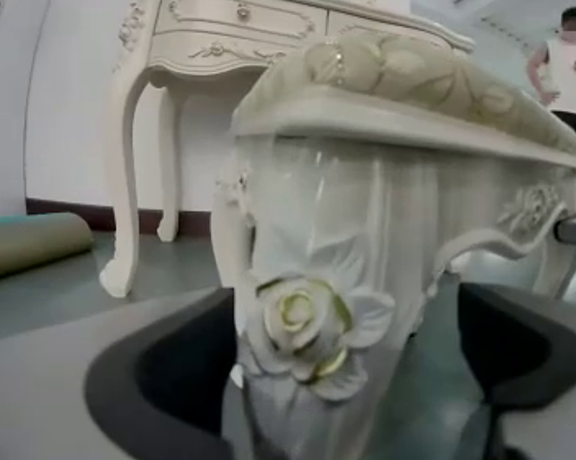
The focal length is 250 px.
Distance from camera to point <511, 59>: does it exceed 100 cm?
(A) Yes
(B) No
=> A
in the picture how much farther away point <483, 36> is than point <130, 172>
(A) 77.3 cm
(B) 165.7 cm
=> B
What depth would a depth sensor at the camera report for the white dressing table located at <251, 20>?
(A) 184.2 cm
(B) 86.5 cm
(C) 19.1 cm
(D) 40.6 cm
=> D
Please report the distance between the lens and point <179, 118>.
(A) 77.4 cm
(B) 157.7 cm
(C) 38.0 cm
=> A
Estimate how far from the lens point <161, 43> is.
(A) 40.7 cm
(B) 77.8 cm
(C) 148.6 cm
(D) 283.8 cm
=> A
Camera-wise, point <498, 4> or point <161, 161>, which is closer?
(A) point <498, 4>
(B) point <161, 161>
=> B
